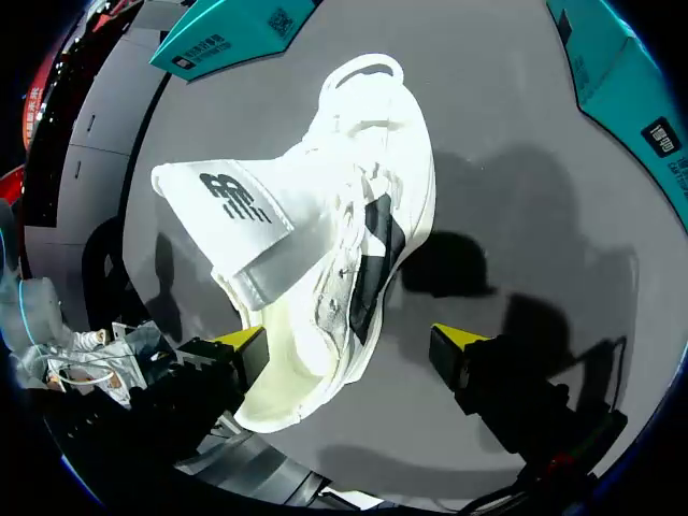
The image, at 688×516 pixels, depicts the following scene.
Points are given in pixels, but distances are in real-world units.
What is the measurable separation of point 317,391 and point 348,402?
0.389 ft

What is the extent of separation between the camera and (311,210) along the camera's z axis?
0.281 ft

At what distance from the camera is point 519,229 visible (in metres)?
0.153

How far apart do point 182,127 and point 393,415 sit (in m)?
0.620

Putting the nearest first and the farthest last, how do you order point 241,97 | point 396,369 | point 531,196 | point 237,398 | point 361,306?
1. point 237,398
2. point 361,306
3. point 531,196
4. point 396,369
5. point 241,97

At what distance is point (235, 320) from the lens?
0.271 meters

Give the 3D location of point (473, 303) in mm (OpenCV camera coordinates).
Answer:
(106, 48, 169)

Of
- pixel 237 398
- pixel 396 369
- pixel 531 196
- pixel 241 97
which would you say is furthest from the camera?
pixel 241 97

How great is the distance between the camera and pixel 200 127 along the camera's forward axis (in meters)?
0.310

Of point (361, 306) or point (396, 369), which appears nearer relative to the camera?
point (361, 306)

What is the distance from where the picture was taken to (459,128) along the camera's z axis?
0.168 m

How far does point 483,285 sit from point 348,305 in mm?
127

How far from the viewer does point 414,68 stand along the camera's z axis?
17.9 centimetres

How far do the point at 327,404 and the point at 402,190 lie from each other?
9.61 inches

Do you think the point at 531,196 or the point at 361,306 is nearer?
the point at 361,306

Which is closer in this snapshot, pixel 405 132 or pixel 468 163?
pixel 405 132

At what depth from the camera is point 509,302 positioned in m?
0.157

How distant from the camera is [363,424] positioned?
0.675ft

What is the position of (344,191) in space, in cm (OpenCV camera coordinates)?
(-0.2, -2.6, 10.4)

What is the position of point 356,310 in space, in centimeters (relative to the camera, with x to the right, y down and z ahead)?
(0.4, 3.4, 12.1)

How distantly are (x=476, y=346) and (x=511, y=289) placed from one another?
12.6cm

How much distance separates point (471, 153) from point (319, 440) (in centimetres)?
38.3

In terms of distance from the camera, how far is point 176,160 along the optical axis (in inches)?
13.46
